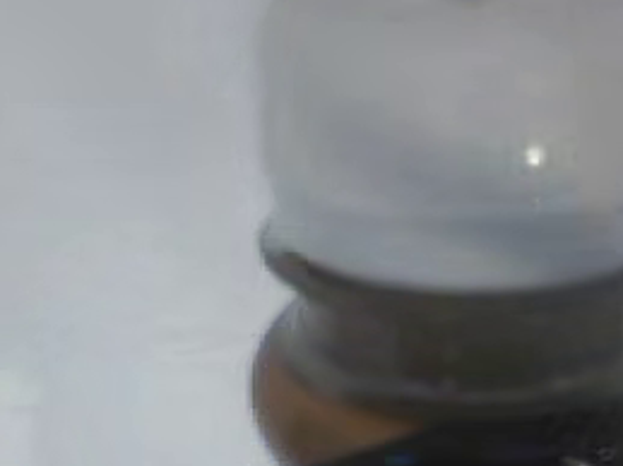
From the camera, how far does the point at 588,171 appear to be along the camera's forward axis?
0.457 ft

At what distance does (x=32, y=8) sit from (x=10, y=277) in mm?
37

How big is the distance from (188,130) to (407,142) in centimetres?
2.8

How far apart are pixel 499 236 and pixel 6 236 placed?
2.53 inches

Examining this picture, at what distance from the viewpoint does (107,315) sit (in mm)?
163

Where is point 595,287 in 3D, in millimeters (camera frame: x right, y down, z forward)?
(35, 7, 143)

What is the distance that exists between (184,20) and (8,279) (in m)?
0.044

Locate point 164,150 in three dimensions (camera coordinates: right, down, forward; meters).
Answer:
(-0.018, -0.010, 0.151)

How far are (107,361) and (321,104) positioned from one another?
5.0 cm

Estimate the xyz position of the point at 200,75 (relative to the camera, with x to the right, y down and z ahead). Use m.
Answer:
(-0.013, -0.019, 0.146)

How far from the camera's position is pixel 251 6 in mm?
142

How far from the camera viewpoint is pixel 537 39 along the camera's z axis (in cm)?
13.5

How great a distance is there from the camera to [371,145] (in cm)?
14.1

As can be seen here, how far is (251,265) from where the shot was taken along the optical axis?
156mm

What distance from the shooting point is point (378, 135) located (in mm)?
140

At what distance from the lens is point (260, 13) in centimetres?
14.2

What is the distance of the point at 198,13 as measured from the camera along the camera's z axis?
0.143m
